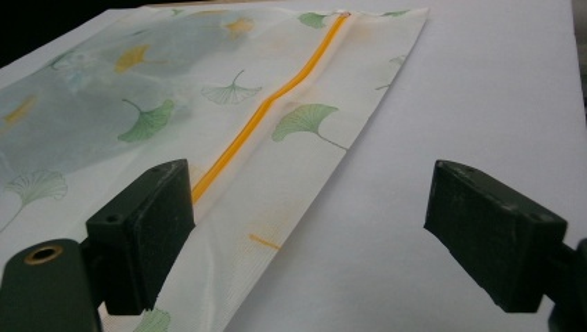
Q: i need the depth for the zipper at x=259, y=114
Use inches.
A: 10.1
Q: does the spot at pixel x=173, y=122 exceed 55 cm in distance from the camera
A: No
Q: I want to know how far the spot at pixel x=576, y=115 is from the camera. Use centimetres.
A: 18.6
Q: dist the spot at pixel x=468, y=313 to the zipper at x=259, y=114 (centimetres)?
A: 19.7
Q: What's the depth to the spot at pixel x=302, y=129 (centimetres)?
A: 23.5
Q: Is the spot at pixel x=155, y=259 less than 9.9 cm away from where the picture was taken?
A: Yes
